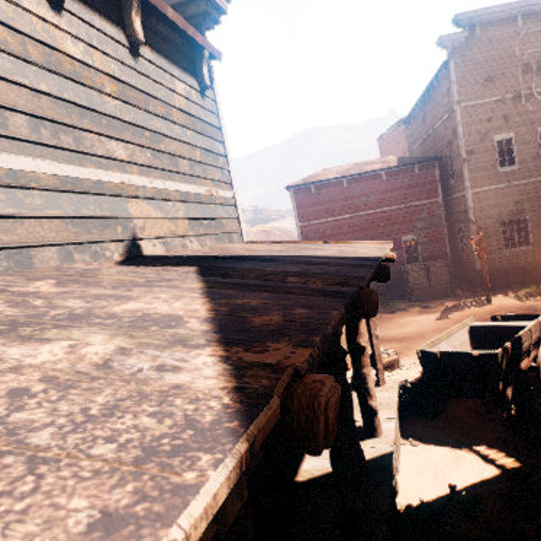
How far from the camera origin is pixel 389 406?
25.8 feet

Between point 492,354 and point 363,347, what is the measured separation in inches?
111

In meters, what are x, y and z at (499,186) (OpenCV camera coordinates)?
(11.01, -3.98, 21.60)

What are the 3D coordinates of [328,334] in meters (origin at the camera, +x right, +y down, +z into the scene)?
(0.25, 0.27, 1.90)

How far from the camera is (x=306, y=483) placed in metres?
5.88

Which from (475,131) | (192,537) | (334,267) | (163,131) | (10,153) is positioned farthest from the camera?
(475,131)

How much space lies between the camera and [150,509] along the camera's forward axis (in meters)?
0.72

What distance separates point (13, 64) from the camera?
3.75 metres

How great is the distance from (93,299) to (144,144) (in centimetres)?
328

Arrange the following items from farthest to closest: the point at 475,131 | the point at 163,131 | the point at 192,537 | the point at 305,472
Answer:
the point at 475,131, the point at 305,472, the point at 163,131, the point at 192,537

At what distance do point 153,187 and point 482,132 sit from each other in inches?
809

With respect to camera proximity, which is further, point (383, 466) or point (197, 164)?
point (197, 164)

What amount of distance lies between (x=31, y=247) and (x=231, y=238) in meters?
3.88

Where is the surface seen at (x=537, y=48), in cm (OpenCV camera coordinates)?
(1233, -1015, 2101)

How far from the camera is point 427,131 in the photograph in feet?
90.8

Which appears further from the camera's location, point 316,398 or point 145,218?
point 145,218

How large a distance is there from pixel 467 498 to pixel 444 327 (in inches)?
440

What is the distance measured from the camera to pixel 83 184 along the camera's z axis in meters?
4.22

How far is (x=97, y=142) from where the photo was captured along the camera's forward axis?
4.54 m

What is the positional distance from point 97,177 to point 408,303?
67.0 ft

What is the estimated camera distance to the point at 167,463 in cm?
85

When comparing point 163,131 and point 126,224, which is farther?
point 163,131

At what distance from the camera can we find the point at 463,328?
10.3 m
